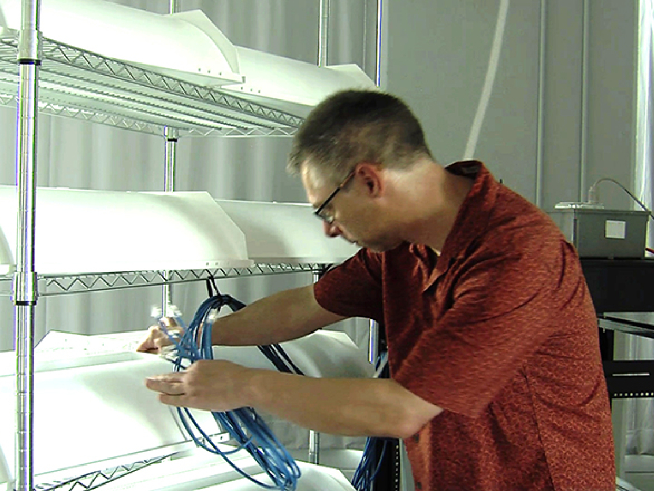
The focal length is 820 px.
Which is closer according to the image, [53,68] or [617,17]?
[53,68]

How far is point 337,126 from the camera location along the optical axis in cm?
133

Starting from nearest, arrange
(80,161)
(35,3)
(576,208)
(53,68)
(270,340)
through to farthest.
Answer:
1. (35,3)
2. (53,68)
3. (270,340)
4. (576,208)
5. (80,161)

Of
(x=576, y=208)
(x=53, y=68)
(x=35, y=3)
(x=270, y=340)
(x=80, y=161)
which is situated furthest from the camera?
(x=80, y=161)

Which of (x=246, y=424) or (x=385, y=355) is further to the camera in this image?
(x=385, y=355)

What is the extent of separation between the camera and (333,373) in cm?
198

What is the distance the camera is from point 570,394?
4.42 feet

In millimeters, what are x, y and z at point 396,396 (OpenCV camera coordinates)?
(101, 222, 1209)

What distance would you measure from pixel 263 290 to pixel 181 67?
2.16 metres

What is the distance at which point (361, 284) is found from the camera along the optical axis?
1.72 metres

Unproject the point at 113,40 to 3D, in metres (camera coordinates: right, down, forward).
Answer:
(-0.34, -0.32, 1.29)

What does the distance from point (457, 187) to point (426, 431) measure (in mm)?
428

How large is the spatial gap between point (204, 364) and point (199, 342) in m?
0.26

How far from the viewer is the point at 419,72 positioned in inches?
139

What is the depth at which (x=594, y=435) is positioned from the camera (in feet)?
4.51

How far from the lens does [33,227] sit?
1.17 m

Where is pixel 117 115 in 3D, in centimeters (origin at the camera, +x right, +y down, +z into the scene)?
(-54, -33, 211)

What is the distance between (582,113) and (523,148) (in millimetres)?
318

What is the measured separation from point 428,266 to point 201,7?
221 cm

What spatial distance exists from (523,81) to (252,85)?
7.38 ft

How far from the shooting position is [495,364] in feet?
3.91

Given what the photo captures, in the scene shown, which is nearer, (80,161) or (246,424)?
(246,424)

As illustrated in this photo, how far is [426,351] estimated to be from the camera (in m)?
1.19
